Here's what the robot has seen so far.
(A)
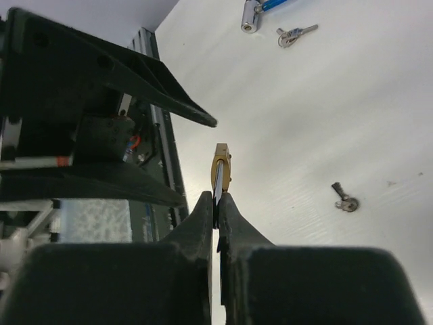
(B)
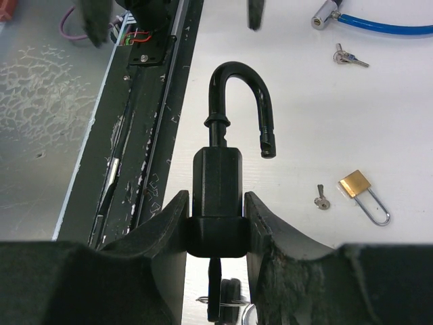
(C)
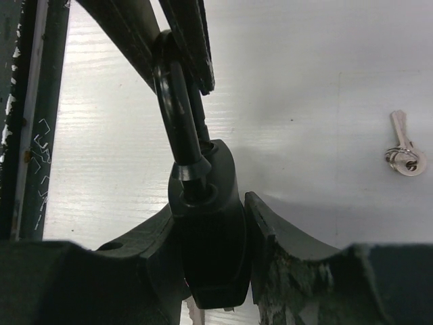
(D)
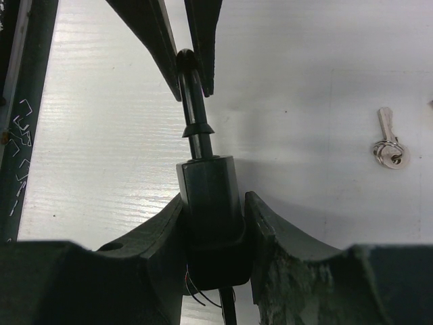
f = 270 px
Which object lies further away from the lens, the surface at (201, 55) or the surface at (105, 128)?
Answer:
That's the surface at (105, 128).
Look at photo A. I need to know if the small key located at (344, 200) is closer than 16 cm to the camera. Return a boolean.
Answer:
false
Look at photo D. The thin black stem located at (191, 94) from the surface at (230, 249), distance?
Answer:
Around 6.2 cm.
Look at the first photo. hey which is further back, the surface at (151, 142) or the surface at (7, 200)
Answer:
The surface at (151, 142) is further.
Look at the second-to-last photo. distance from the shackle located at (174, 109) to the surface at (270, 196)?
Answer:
approx 9.4 cm
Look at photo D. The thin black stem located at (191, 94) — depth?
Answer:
It's roughly 10.6 cm from the lens.
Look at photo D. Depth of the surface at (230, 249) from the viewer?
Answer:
I'd estimate 9.9 cm.
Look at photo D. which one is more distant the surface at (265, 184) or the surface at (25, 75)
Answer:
The surface at (25, 75) is the farther one.
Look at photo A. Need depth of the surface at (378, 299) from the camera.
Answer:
Estimated at 3.0 cm.
